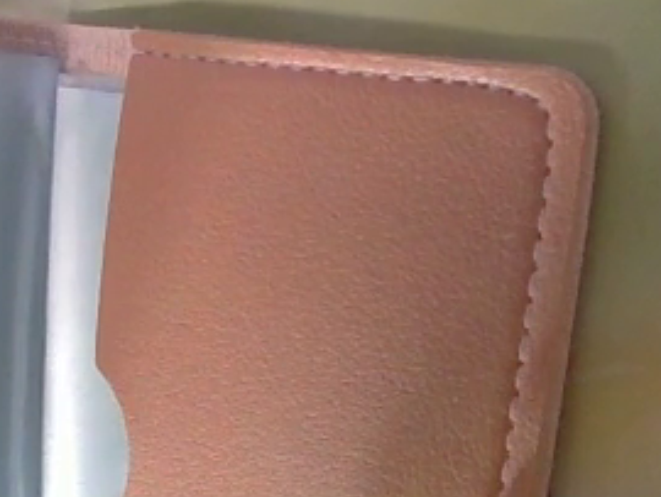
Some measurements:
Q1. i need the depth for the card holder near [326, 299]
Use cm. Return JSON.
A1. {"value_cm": 10.1}

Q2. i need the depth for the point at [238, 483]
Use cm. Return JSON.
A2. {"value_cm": 11.0}

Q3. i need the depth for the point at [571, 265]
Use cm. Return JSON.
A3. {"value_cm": 8.6}

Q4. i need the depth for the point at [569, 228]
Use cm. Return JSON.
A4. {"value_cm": 8.6}

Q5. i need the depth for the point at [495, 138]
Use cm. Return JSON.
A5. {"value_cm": 8.9}

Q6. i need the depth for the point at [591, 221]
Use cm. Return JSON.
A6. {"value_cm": 8.6}

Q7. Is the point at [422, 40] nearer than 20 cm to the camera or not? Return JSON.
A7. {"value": true}

